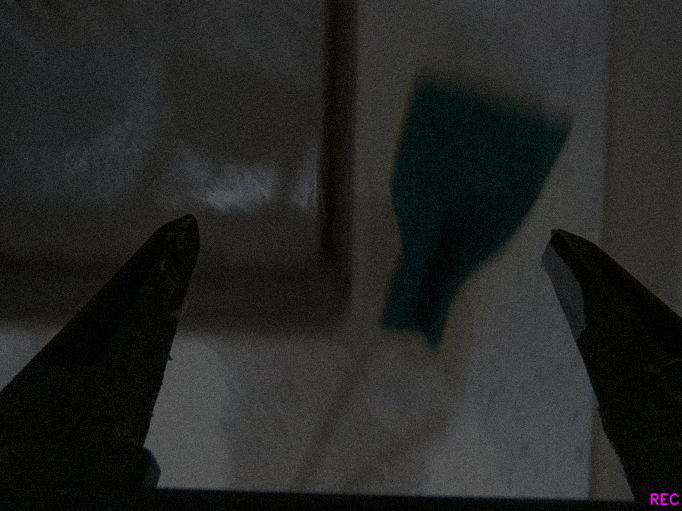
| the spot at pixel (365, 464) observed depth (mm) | 190 |
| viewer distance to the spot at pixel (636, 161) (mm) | 186 |
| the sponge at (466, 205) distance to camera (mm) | 192 |
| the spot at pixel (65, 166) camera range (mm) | 205 |
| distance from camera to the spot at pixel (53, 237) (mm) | 203 |
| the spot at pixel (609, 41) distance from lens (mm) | 192 |
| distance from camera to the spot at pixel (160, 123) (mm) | 205 |
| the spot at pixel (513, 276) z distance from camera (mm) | 196 |
